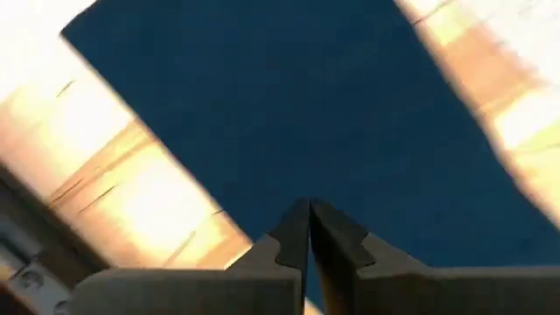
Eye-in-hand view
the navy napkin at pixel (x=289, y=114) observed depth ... 13.4 cm
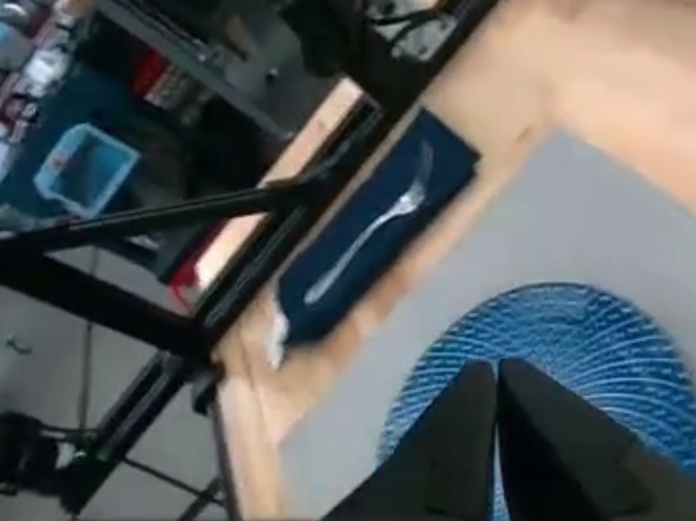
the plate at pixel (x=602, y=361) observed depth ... 34.3 cm
